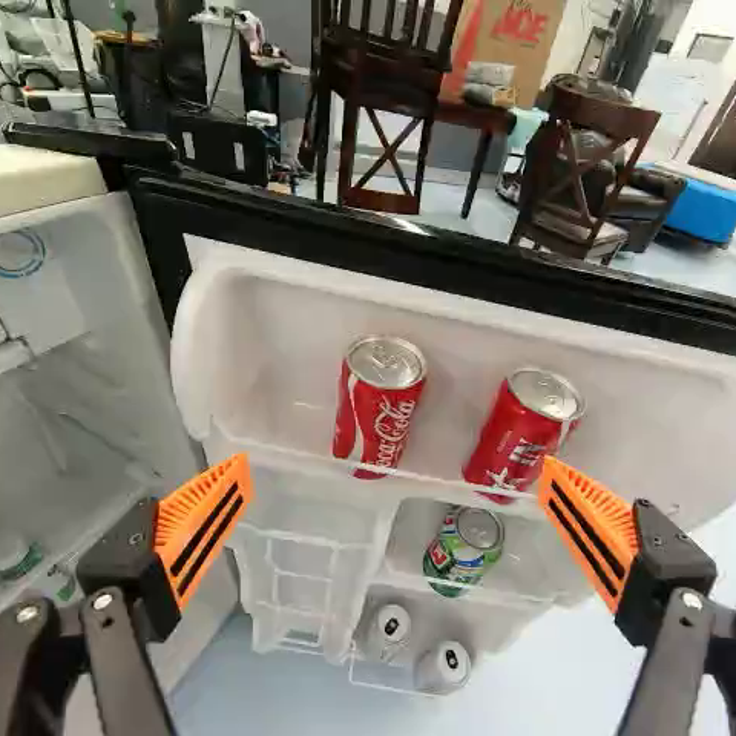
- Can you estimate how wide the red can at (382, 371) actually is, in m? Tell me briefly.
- The red can at (382, 371) is roughly 0.051m across.
